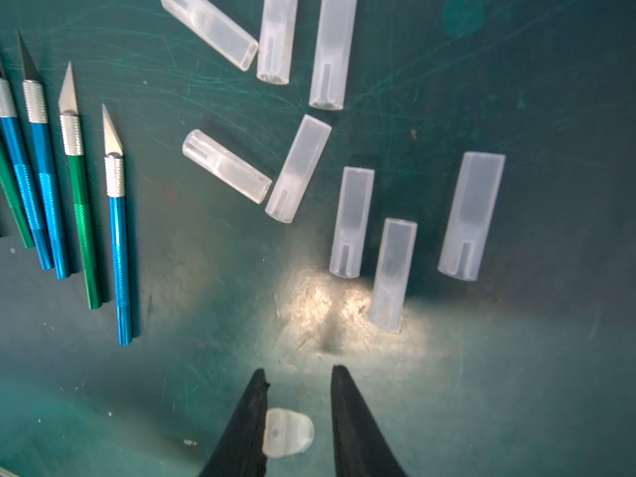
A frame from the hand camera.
Please say distance from gripper finger tip until the protective cap near (287, 433). Use cm.

8.5

